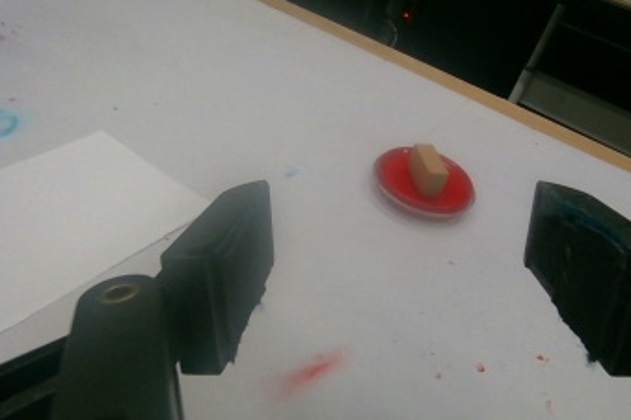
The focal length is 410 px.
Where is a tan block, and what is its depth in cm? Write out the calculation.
Position in the image: (425, 170)
Edges: (429, 145), (429, 196)
Size in the image = 196 - 145 = 51 px
True size ≈ 3.8 cm
Depth = focal length × true size / size in the image = 410 × 3.8 / 51 = 30.5 cm
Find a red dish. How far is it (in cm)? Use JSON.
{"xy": [397, 186], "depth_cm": 29.0}
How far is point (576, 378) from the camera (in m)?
0.221
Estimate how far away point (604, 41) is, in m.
1.443
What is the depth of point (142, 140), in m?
0.290
